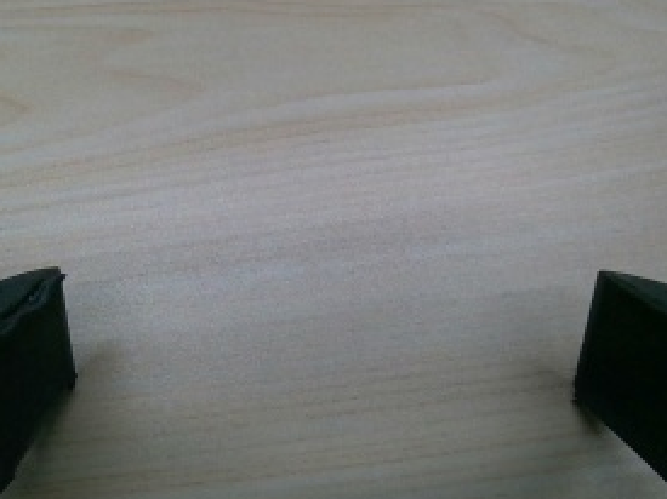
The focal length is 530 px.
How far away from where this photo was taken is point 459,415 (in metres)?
0.099

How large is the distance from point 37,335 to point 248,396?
40mm

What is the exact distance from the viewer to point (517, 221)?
0.393 feet

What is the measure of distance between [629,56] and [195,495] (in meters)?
0.149

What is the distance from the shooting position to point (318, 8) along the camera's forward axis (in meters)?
0.147

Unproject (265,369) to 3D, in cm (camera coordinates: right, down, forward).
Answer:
(-1.3, 2.3, 9.9)

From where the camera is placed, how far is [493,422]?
0.099 metres

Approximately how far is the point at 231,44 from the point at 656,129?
10.7 centimetres

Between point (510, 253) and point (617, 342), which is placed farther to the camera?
point (510, 253)

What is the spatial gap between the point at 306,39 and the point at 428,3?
0.037 m

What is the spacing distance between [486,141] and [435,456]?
2.89 inches

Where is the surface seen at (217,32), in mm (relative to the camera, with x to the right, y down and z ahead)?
(-31, -58, 140)

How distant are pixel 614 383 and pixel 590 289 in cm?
3.5

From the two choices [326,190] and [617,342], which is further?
[326,190]

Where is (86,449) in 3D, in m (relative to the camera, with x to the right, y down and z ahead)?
(-0.044, 0.036, 0.089)

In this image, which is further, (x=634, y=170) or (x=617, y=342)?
(x=634, y=170)

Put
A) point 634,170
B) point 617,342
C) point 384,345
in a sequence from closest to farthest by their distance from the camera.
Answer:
1. point 617,342
2. point 384,345
3. point 634,170

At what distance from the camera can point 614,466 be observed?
0.098 m

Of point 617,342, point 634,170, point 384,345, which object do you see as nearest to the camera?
point 617,342

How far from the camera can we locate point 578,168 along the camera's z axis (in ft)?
0.421

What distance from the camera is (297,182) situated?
119 millimetres

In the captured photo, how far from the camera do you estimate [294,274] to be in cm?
10.9

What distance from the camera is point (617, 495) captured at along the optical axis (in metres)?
0.095
